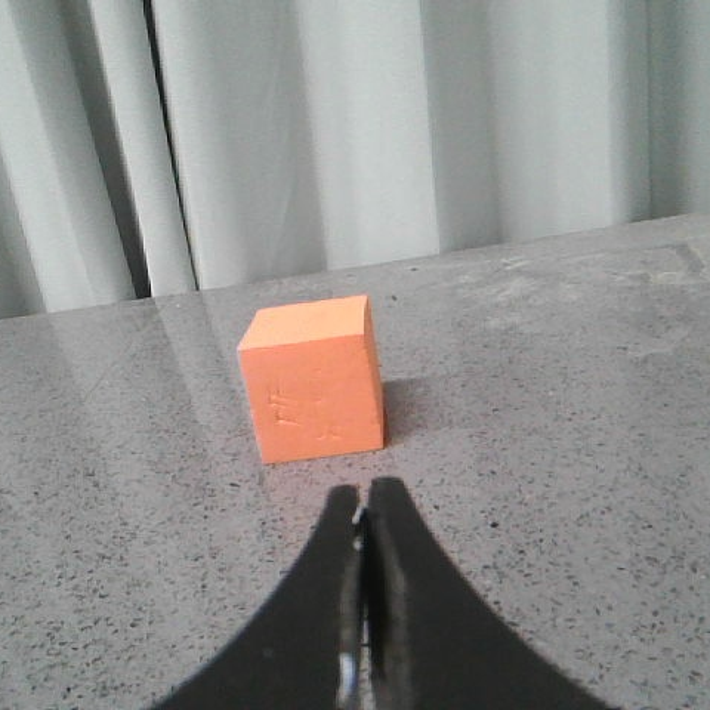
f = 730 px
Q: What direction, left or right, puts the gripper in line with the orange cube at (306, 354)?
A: left
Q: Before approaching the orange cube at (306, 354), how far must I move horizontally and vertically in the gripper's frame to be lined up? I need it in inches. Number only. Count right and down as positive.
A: -1.2, 2.1
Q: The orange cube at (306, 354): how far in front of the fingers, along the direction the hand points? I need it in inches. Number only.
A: 8.3
